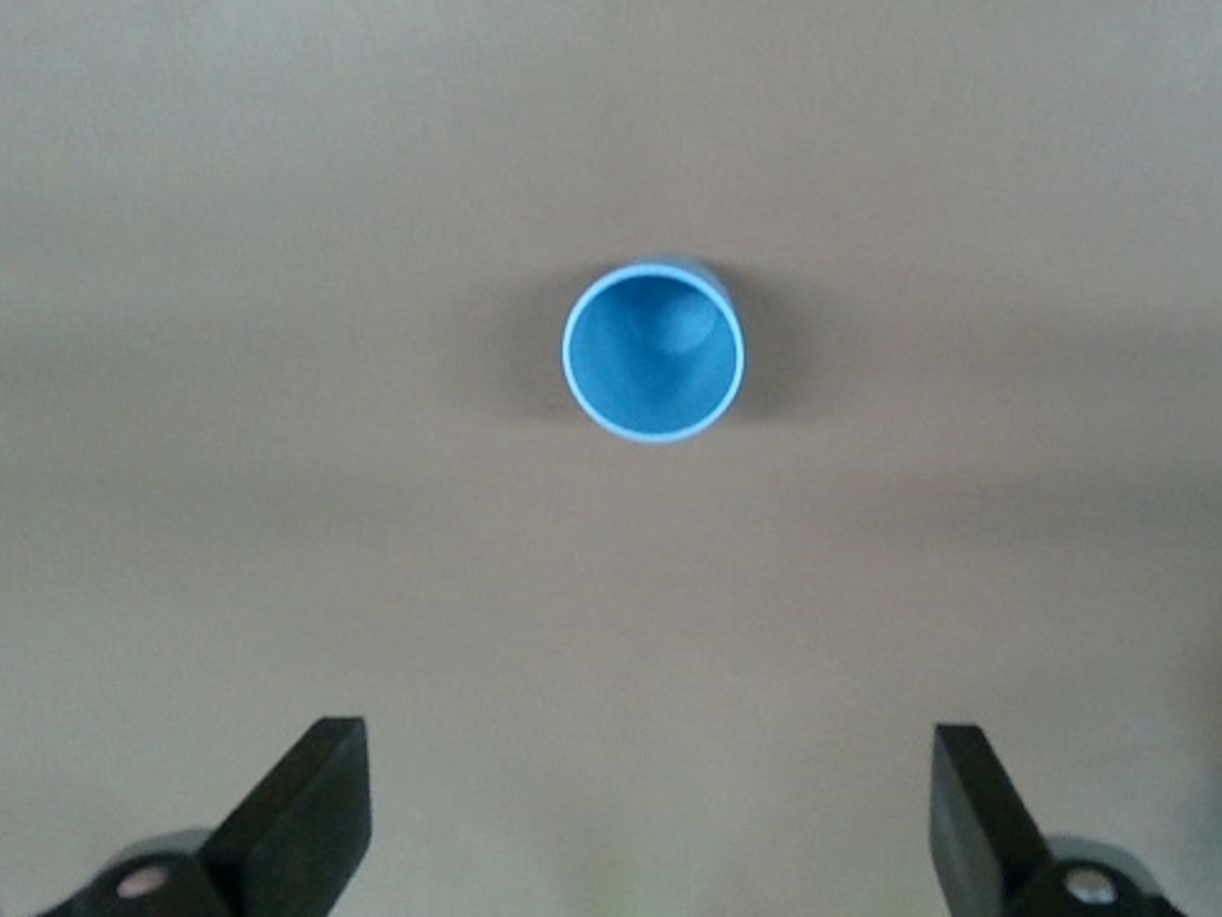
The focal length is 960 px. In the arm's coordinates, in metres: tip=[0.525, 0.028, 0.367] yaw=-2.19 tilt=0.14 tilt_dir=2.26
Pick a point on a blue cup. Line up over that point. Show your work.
Blue cup: at (653, 338)
Spot straight below the gripper: (716, 358)
Gap right in the image ≈ -0.036 m
Gap up in the image ≈ 0.000 m
Image right, in the arm's axes = (cos(yaw), sin(yaw)) = (cos(-2.19), sin(-2.19)) = (-0.580, -0.814)
Image up, in the arm's axes = (-sin(yaw), cos(yaw)) = (0.814, -0.580)
Move = gap right × image right + gap up × image up = -0.036 × (-0.580, -0.814) + 0.000 × (0.814, -0.580) = (0.021, 0.029) m
Goal = tip + move = (0.525, 0.028) + (0.021, 0.029) = (0.546, 0.057) m
Distance to move = √(0.021² + 0.029²) = 0.036 m
Lined up to begin with (within 0.02 m)? 0.036 ≥ 0.02, so no
